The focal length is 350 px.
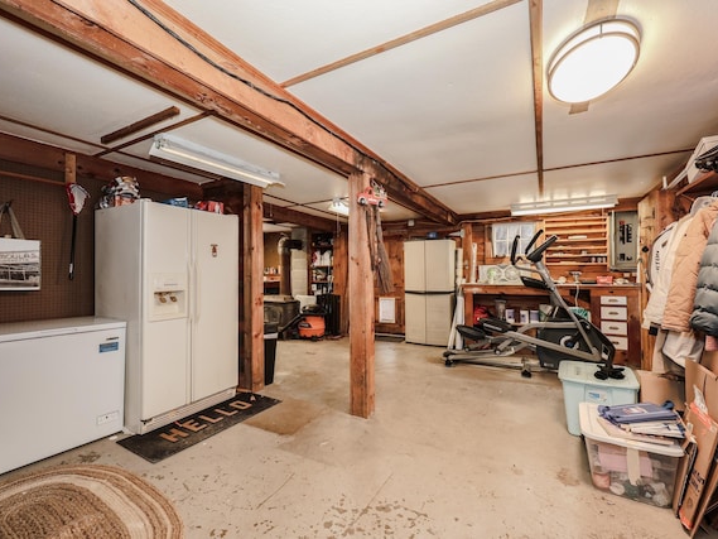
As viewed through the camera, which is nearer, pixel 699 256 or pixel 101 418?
pixel 699 256

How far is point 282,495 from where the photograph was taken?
197cm

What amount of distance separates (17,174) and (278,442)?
2.83 meters

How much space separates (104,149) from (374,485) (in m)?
3.20

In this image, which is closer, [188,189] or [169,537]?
[169,537]

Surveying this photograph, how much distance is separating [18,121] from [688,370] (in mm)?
4567

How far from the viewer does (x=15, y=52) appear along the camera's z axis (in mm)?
1514

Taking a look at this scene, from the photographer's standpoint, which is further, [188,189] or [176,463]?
[188,189]

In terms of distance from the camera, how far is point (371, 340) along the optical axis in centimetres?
311

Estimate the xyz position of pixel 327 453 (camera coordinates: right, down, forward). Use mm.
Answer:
(-227, 1293, 2420)

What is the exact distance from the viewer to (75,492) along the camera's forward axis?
194 cm

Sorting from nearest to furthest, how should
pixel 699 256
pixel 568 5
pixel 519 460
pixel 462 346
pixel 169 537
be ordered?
pixel 568 5
pixel 169 537
pixel 699 256
pixel 519 460
pixel 462 346

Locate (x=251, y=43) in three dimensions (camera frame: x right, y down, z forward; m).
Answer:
(-0.48, -1.00, 1.52)

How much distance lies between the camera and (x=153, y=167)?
3184 millimetres

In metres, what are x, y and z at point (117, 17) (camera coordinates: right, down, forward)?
(-0.86, -0.90, 1.19)

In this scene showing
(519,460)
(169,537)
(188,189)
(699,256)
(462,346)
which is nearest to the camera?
(169,537)

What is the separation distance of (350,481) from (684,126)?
3292 mm

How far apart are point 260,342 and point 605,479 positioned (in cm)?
298

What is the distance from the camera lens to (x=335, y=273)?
702 centimetres

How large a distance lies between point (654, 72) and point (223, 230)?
3238 millimetres

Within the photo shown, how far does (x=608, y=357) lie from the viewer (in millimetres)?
3131

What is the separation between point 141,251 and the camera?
2.64 m

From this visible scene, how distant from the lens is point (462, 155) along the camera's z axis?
3.10 metres
